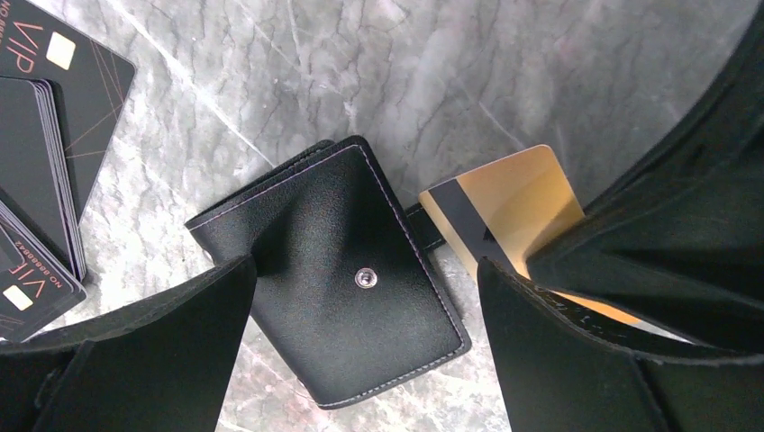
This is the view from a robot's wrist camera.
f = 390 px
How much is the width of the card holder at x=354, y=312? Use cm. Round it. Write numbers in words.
eleven centimetres
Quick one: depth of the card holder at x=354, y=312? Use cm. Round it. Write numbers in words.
sixteen centimetres
